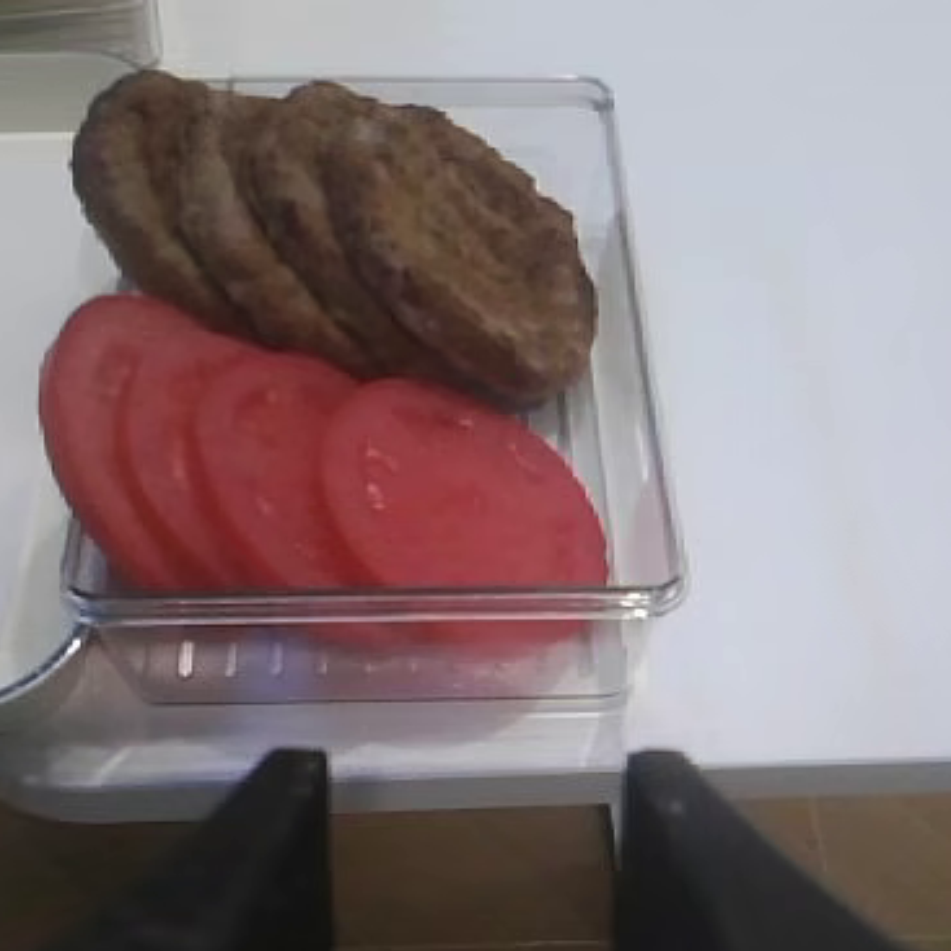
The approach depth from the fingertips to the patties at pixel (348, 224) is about 8.6 inches.
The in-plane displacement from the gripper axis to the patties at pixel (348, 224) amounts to 1.2 inches to the left and 1.4 inches up.
